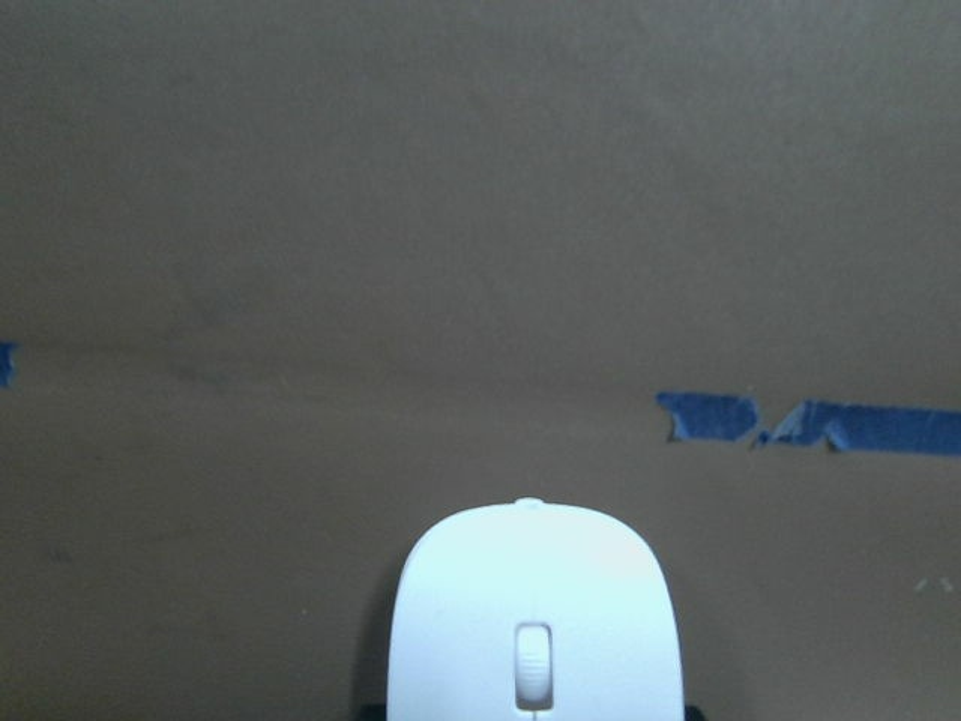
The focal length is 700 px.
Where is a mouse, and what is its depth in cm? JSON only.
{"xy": [535, 612], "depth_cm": 12.8}
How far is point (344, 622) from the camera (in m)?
0.159
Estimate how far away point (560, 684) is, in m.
0.124
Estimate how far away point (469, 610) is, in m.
0.129
